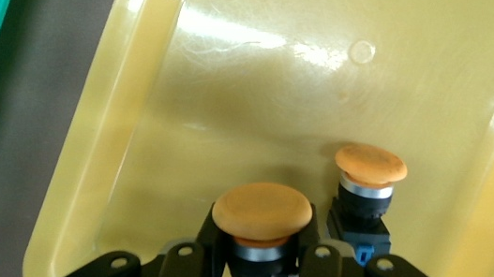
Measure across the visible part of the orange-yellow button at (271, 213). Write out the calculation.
Physical size ≈ 3.7 cm
Endpoints: (215, 203), (309, 221)
Apparent size = √((309 - 215)² + (221 - 203)²) = 96 px
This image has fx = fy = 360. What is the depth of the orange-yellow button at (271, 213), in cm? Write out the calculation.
Depth = focal length × physical size / apparent size = 360 × 3.7 / 96 = 13.9 cm
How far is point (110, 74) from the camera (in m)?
0.179
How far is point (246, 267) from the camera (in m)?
0.125
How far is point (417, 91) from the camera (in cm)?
22.5
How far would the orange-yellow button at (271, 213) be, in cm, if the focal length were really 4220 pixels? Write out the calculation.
Depth = focal length × physical size / apparent size = 4220 × 3.7 / 96 = 162.6 cm
